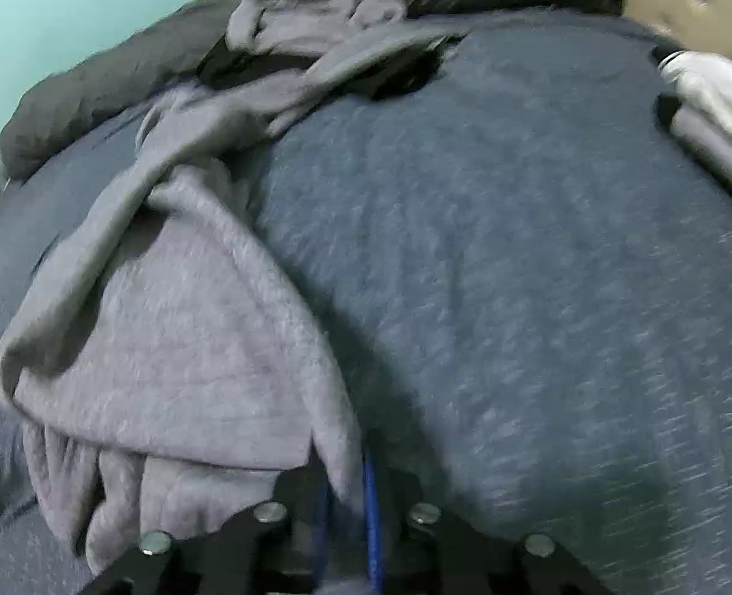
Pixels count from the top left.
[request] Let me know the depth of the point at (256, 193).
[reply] The camera is 0.330 metres from the point at (256, 193).
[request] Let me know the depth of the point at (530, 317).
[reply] The camera is 0.193 metres from the point at (530, 317).
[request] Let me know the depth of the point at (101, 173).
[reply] The camera is 0.516 metres from the point at (101, 173).
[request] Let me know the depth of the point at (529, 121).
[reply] The camera is 0.316 metres from the point at (529, 121).
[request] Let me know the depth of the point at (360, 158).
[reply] The camera is 0.326 metres from the point at (360, 158).
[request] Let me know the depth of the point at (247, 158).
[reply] The camera is 0.382 metres from the point at (247, 158).
